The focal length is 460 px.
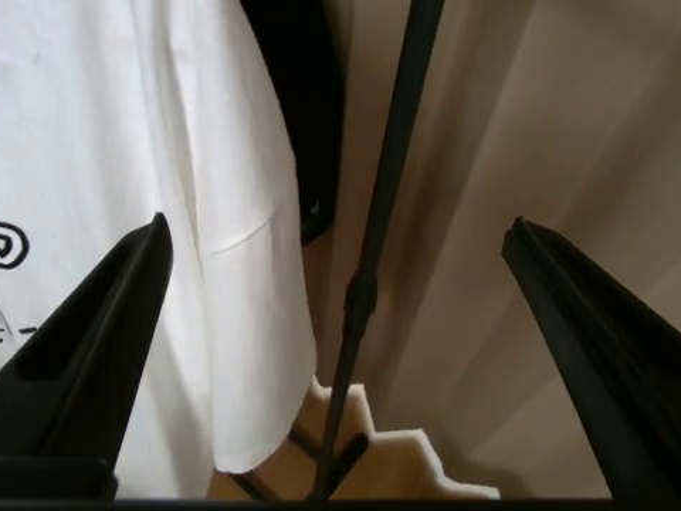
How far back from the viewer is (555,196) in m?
0.578

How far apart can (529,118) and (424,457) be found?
93.9 centimetres

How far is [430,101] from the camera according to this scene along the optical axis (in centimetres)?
60.9

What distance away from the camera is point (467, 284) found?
2.488 feet

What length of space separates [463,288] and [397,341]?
0.261 meters

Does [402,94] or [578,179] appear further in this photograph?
[578,179]

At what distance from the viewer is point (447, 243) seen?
28.95 inches

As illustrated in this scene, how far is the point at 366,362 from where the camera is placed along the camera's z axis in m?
1.116

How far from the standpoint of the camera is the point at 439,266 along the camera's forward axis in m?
0.773

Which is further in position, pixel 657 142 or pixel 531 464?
pixel 531 464

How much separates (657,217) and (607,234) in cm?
5.5

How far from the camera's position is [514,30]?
49.7cm

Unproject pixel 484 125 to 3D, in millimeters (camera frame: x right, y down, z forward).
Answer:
(178, -162, 581)

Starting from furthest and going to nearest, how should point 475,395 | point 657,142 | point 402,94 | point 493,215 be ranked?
point 475,395 > point 493,215 > point 657,142 > point 402,94

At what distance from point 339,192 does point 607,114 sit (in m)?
0.421

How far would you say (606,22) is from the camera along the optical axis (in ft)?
1.459

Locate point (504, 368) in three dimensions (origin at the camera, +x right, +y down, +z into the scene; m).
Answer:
(0.281, 0.195, 0.806)

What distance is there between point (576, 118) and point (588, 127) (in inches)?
0.59

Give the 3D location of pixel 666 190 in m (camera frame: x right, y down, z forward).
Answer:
(0.335, -0.067, 0.490)

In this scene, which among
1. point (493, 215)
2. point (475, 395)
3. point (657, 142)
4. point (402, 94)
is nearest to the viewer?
point (402, 94)

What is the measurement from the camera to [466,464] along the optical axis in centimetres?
108.1

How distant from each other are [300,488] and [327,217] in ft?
2.289

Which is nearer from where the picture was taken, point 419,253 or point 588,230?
point 588,230
